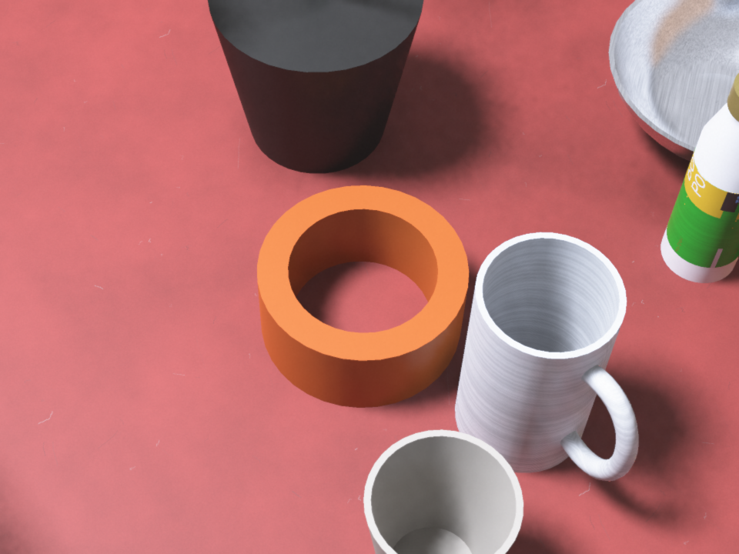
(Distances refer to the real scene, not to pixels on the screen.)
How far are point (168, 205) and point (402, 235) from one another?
0.466ft

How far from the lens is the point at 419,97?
779 mm

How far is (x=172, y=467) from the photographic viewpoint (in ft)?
2.091

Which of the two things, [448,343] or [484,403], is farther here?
[448,343]

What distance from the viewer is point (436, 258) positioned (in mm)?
654

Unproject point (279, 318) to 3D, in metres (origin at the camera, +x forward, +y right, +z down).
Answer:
(0.631, -0.045, 0.020)

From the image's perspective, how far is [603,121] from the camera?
772 millimetres

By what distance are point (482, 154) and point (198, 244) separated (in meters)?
0.175

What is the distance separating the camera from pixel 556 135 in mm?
765

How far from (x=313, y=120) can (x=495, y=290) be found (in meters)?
0.153

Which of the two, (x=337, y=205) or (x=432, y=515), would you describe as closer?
(x=432, y=515)

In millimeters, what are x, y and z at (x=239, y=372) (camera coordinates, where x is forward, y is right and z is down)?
(668, -68, 50)

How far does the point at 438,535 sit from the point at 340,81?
0.234 m

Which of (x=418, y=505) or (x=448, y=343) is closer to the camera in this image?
(x=418, y=505)

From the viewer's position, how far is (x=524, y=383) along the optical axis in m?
0.569

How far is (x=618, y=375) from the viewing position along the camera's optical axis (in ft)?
2.209

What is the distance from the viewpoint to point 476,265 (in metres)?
0.710

